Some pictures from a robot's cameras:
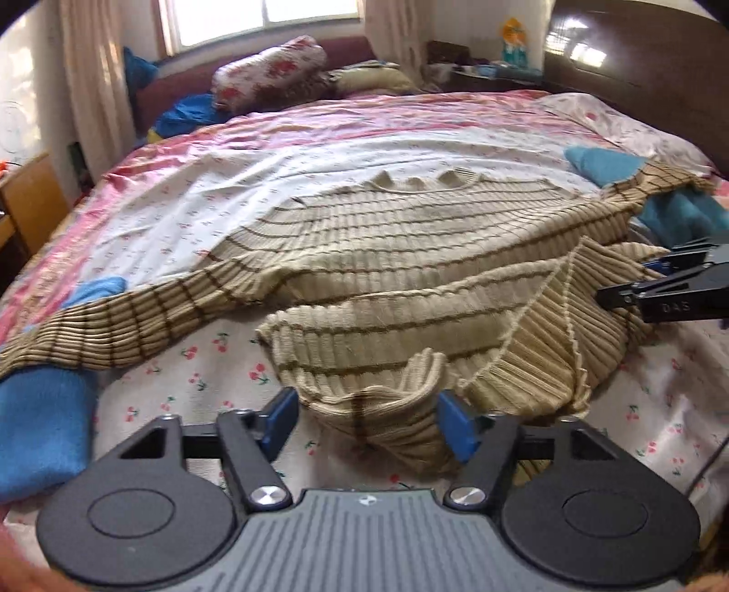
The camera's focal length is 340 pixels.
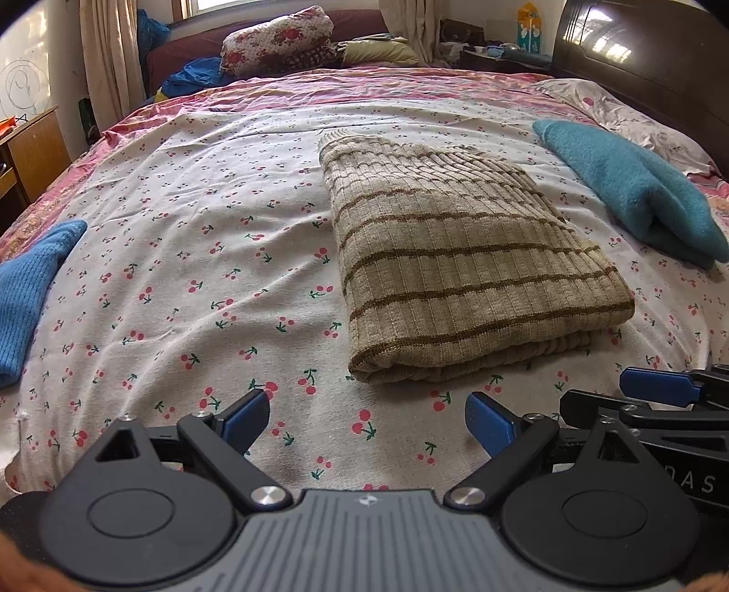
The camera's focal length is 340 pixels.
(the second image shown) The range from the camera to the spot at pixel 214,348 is 20.6 cm.
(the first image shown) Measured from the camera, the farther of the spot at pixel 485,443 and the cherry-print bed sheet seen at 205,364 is the cherry-print bed sheet seen at 205,364.
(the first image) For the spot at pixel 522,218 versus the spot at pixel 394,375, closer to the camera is the spot at pixel 394,375.
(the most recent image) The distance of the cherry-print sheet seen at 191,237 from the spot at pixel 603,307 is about 33.9 cm.
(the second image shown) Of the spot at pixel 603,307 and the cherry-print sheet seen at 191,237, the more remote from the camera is the cherry-print sheet seen at 191,237.
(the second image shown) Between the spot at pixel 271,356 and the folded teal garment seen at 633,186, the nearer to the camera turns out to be the spot at pixel 271,356.
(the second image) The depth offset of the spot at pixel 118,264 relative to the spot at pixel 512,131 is -24.0 cm.
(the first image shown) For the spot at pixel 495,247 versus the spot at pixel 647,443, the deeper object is the spot at pixel 495,247.
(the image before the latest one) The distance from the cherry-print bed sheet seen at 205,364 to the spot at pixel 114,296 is 12.4 cm.
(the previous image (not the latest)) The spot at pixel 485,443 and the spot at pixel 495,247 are 23.7 cm apart.
